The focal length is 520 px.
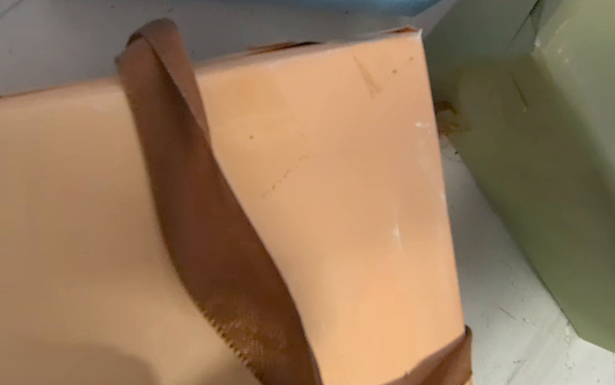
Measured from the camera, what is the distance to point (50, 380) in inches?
3.75

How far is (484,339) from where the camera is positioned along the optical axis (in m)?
0.245

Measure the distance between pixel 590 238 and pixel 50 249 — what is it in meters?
0.193

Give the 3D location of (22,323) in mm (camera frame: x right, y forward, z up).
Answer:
(-49, 93, -21)

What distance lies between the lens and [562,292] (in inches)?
10.03

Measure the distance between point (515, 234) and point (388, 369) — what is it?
13.9cm

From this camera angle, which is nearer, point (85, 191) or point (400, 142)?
point (85, 191)

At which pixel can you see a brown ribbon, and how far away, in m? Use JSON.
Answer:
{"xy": [237, 278], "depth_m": 0.103}

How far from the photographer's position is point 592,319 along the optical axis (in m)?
0.252

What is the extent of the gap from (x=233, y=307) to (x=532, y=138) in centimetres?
13.0

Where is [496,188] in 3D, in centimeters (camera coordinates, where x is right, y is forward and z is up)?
(8.1, 22.8, 0.3)

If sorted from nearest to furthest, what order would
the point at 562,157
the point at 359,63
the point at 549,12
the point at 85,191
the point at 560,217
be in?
the point at 85,191 < the point at 359,63 < the point at 549,12 < the point at 562,157 < the point at 560,217

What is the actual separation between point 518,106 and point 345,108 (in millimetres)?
86

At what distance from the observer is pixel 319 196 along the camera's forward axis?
120 mm

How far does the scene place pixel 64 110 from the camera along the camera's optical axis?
3.66 inches

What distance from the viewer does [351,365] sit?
12.7cm

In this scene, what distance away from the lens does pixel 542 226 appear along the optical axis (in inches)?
8.85

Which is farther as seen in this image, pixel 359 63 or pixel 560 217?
pixel 560 217
